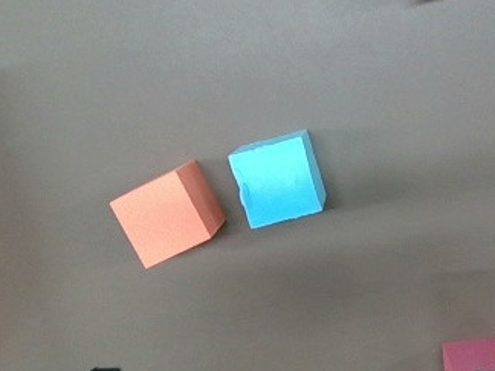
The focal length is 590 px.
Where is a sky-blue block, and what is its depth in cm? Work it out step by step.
Pixel: (277, 170)
Edge pixels: (240, 190), (318, 168)
Size in pixels = sqrt((318 - 240)^2 + (190 - 168)^2) = 81 px
True size ≈ 6.2 cm
Distance from the camera = focal length * true size / size in pixels = 590 * 6.2 / 81 = 45.2 cm
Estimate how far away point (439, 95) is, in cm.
50.2
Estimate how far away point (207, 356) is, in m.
0.543
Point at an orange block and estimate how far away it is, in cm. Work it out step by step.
Pixel: (171, 214)
Edge pixels: (128, 236), (212, 194)
Size in pixels = sqrt((212 - 128)^2 + (236 - 194)^2) = 94 px
True size ≈ 7.5 cm
Distance from the camera = focal length * true size / size in pixels = 590 * 7.5 / 94 = 47.1 cm
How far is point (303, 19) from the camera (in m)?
0.493
